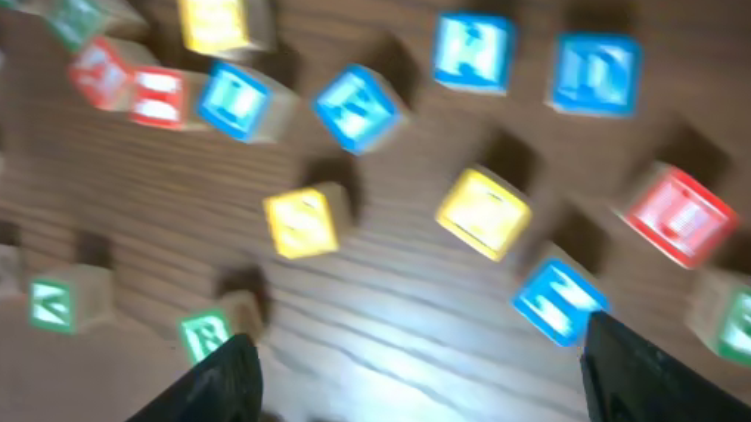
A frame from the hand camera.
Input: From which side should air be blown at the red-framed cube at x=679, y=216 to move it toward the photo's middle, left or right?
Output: right
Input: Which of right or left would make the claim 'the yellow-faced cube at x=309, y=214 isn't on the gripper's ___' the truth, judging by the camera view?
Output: right
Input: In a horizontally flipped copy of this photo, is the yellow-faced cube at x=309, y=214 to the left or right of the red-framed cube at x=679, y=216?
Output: right
